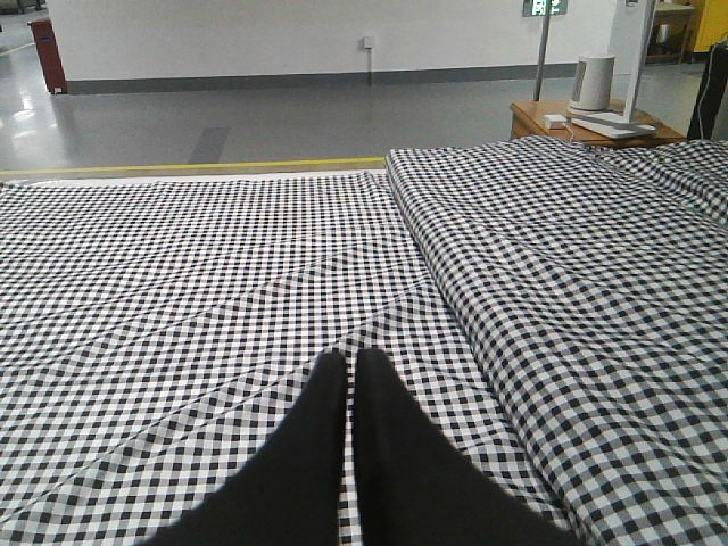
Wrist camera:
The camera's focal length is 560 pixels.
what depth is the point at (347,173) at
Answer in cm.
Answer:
About 147.9 centimetres.
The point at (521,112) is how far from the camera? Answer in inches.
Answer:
Roughly 77.8 inches from the viewpoint.
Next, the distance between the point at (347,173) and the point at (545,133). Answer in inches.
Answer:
approx 27.3 inches
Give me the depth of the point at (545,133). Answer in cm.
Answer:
175.8 centimetres.
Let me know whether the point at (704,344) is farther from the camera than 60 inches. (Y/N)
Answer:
N
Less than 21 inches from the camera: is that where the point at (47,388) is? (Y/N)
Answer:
N
